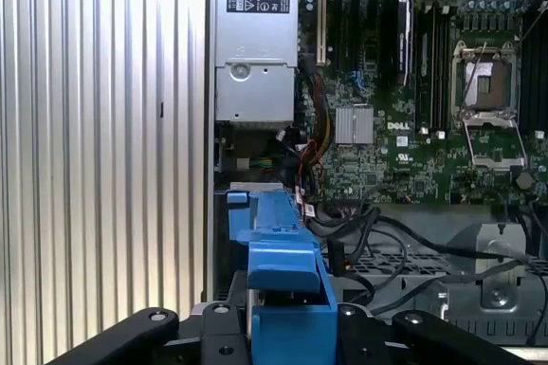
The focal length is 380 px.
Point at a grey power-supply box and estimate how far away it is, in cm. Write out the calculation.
Pixel: (256, 33)
Endpoints: (216, 30), (297, 31)
Apparent size = √((297 − 216)² + (31 − 30)²) = 81 px
Physical size ≈ 6.4 cm
Depth = focal length × physical size / apparent size = 380 × 6.4 / 81 = 30.0 cm
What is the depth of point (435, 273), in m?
0.377
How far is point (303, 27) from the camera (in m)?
0.436
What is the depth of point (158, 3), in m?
0.463
